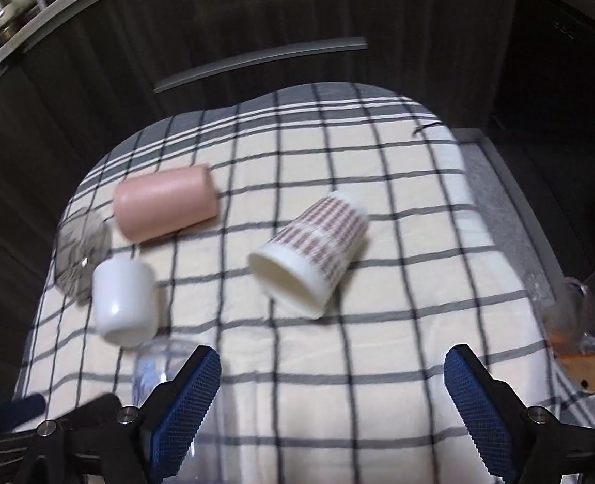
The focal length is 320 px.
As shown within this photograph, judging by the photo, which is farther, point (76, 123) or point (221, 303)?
point (76, 123)

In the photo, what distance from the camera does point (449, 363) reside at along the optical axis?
0.099m

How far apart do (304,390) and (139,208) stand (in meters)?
0.235

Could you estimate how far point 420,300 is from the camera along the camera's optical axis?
0.822 feet

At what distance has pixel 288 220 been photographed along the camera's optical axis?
1.064 ft

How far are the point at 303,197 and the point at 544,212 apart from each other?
717 mm

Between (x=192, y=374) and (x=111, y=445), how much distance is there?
3.8cm

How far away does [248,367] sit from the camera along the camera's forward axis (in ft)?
0.806

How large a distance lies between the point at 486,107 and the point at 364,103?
2.254ft

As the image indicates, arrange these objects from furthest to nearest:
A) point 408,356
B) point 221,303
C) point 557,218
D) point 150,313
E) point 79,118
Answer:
point 79,118 > point 557,218 > point 221,303 > point 150,313 > point 408,356

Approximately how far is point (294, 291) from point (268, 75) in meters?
0.708

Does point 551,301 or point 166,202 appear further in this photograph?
point 551,301

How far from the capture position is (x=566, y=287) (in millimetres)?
482

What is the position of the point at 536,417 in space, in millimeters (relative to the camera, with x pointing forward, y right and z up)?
(56, 61, -45)

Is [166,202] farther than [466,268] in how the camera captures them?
Yes

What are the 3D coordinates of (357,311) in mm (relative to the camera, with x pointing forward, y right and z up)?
(257, 50, -58)

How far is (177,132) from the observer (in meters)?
0.465

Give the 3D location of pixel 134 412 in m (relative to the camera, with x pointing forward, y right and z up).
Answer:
(0.071, -0.047, -0.046)

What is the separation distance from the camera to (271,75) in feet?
2.515

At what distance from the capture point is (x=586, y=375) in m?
0.329

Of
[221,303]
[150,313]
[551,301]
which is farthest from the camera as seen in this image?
[551,301]

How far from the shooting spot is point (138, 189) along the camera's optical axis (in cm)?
29.8

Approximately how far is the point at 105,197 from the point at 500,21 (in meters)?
0.982
